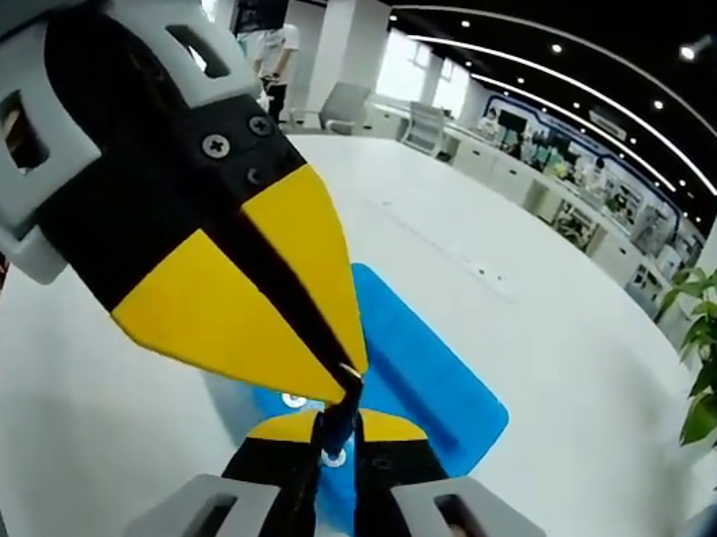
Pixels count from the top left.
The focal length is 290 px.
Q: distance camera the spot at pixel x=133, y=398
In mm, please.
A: 139 mm
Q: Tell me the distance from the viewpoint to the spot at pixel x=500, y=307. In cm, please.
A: 33.5 cm
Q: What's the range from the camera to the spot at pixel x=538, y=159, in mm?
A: 3002 mm
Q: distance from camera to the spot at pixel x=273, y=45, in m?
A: 1.946 m
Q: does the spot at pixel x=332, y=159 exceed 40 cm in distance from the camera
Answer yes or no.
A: yes
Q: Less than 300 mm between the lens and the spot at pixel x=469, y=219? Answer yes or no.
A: no
